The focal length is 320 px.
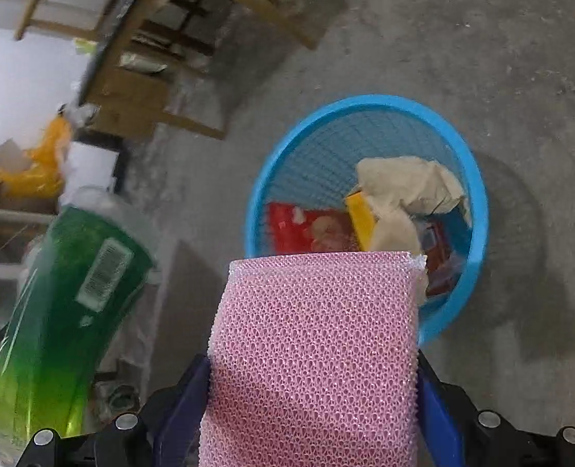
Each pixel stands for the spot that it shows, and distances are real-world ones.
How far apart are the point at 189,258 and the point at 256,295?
79.6 centimetres

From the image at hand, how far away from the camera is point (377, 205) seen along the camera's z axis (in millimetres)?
304

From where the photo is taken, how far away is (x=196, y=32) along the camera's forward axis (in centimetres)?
117.8

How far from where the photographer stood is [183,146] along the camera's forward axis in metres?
1.008

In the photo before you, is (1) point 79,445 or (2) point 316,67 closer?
(1) point 79,445

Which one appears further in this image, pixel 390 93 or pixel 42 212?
pixel 42 212

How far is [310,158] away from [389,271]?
0.864 ft

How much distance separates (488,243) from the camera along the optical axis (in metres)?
0.365

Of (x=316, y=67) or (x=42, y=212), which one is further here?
(x=42, y=212)

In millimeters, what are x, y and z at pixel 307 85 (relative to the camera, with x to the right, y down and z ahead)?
(39, -331, 649)

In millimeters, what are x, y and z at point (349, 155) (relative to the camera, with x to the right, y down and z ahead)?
(71, -92, 360)

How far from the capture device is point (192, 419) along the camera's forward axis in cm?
8.6

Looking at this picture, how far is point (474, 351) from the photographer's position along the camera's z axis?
1.153ft

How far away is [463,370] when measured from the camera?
1.169ft

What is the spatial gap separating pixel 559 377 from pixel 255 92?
0.871 meters

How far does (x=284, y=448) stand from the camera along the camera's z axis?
88 mm

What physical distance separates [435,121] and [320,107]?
0.426 metres
